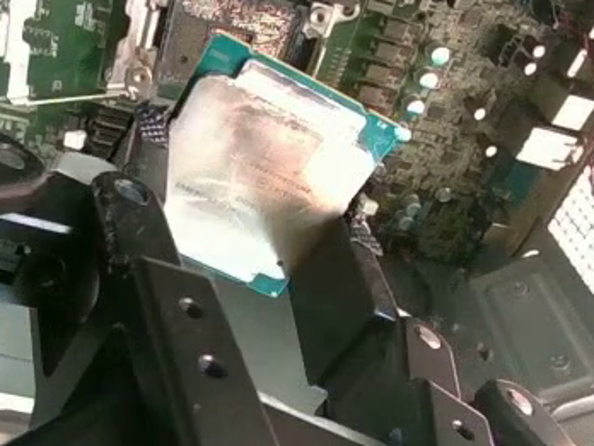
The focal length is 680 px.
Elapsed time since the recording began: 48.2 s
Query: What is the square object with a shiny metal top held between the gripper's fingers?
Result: A CPU (computer processor)
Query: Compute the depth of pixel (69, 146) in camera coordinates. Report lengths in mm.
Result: 305 millimeters.
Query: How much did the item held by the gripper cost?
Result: The photo can't show what it cost, so I can't tell.
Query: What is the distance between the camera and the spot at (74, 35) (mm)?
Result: 295 millimeters.
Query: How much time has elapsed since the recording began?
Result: 48.2 seconds have elapsed since the recording began.
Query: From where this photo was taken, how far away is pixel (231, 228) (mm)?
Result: 151 millimeters.
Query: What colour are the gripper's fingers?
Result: Black
